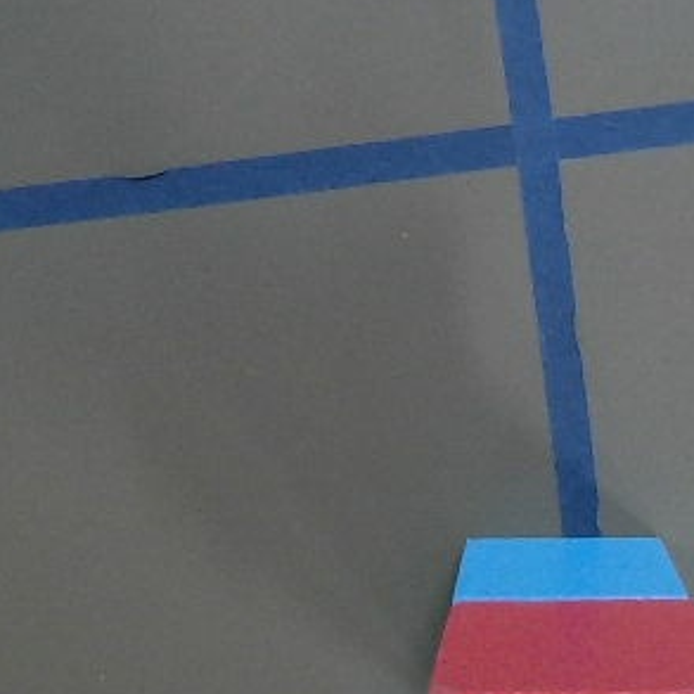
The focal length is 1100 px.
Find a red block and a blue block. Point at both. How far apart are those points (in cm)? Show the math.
Red block: pixel (522, 662), depth ≈ 19.3 cm
Blue block: pixel (500, 567), depth ≈ 24.8 cm
Gap in the image plane ≈ 0.7 cm
Depth gap = 24.8 − 19.3 = 5.5 cm
Straight-line distance = √(gap in the image plane² + depth gap²) = √(0.7² + 5.5²) = 5.5 cm
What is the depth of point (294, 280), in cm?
27.0
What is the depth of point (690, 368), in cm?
27.0
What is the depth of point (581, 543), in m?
0.266
